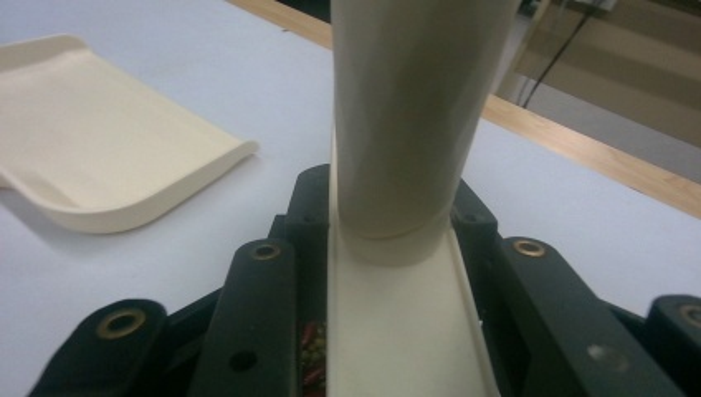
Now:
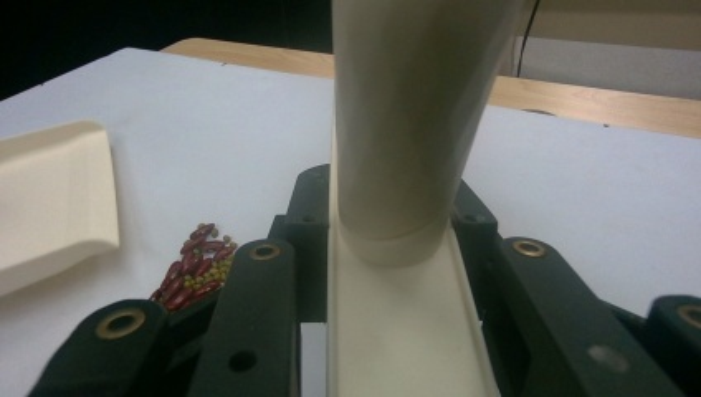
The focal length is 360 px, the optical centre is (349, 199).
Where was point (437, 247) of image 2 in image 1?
moved
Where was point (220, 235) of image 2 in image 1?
hidden
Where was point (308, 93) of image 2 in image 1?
hidden
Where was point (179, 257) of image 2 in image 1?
hidden
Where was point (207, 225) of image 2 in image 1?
hidden
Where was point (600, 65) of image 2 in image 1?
[596, 128]
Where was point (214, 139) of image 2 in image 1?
[289, 131]
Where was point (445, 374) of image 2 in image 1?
moved
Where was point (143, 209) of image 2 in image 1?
[203, 212]
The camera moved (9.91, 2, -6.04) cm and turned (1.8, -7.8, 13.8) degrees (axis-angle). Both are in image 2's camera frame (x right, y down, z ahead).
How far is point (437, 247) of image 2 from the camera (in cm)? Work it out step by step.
In image 1: it moved, so can't triangulate
Depth by eye: about 8.3 cm
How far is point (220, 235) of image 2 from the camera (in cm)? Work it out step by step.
In image 1: hidden, so can't triangulate
Depth by eye: about 22.2 cm
